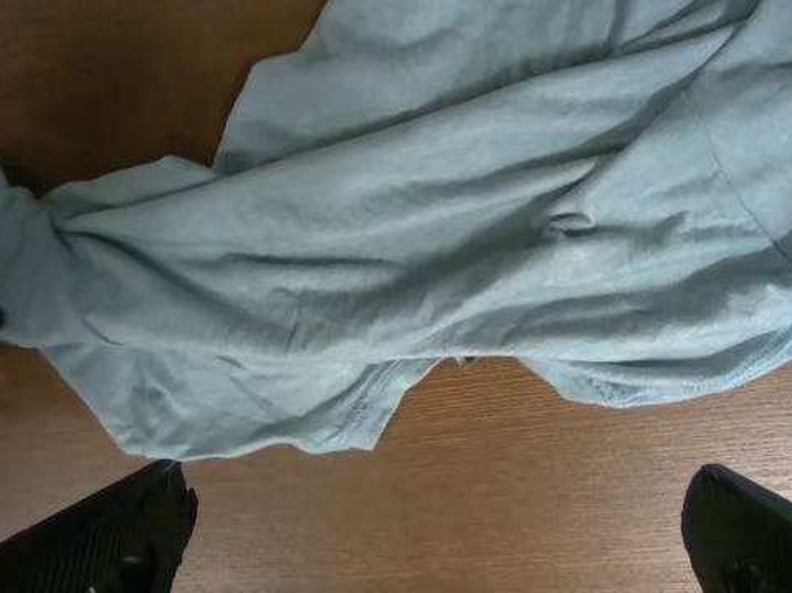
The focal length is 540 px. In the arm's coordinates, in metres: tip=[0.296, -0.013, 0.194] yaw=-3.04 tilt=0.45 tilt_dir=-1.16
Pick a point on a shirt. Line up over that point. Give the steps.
Shirt: at (490, 230)
Where the gripper would land: (491, 355)
Offset right in the picture ~ -0.001 m
Offset up in the picture ~ 0.069 m
Picture right, in the arm's axes = (cos(yaw), sin(yaw)) = (cos(-3.04), sin(-3.04)) = (-0.995, -0.101)
Picture up, in the arm's axes = (-sin(yaw), cos(yaw)) = (0.101, -0.995)
Move = offset right * picture right + offset up * picture up = -0.001 * (-0.995, -0.101) + 0.069 * (0.101, -0.995) = (0.008, -0.069) m
Target = tip + move = (0.296, -0.013) + (0.008, -0.069) = (0.304, -0.082) m
Length of the move = sqrt(0.008**2 + (-0.069)**2) = 0.069 m
Lined up already (within 0.02 m)? 0.069 >= 0.02, so no
